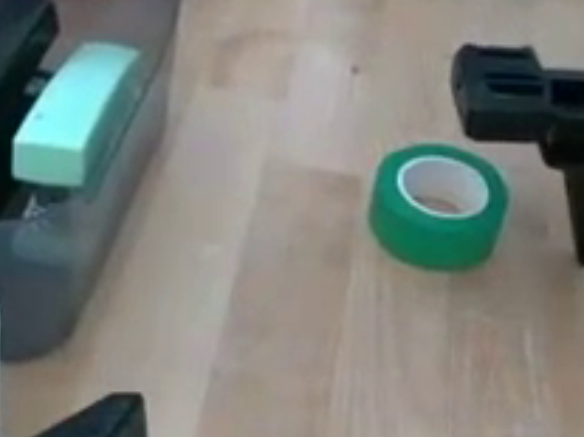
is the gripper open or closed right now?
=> it looks open
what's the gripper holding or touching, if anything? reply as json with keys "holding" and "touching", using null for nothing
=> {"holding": null, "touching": null}
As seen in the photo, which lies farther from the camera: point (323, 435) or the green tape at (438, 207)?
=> the green tape at (438, 207)
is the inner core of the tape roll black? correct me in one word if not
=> white
